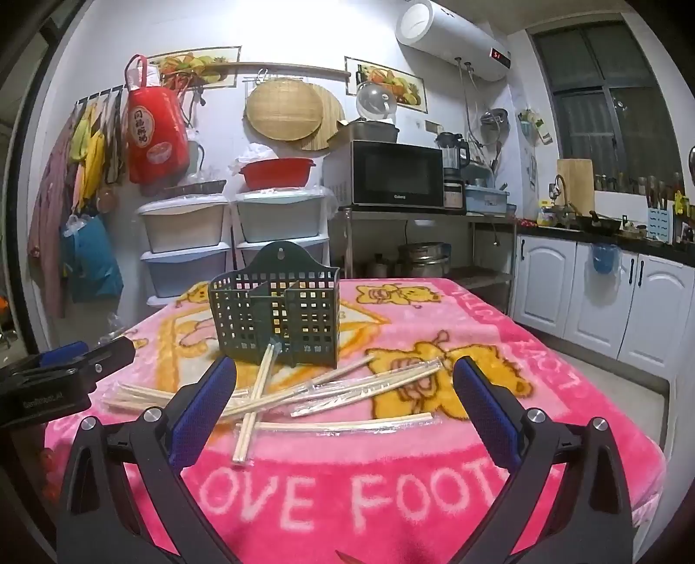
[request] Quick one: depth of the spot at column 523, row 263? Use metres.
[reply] 1.399 m.
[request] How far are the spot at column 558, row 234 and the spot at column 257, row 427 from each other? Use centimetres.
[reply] 165.0 cm.
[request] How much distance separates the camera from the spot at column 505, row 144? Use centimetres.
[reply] 153.5 cm.
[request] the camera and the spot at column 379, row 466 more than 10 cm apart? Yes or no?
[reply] Yes.
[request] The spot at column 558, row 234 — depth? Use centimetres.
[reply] 113.9 cm.
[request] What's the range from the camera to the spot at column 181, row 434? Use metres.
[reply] 0.062 m.
